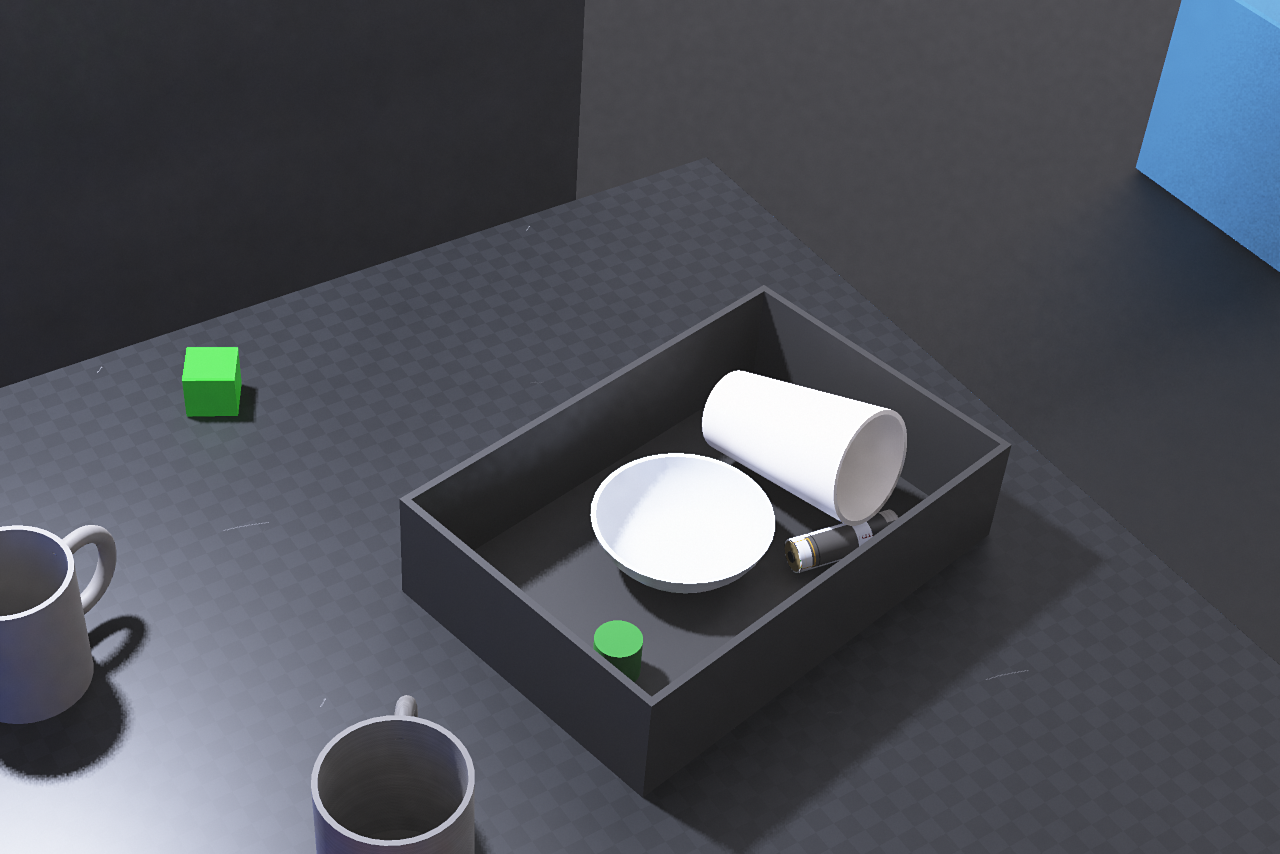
Looking through the camera, the point at (1148, 593) is about 118 centimeters away.
Looking through the camera, the point at (1189, 473) is about 248 centimeters away.
Looking through the camera, the cylinder near (620, 646) is about 108 centimeters away.
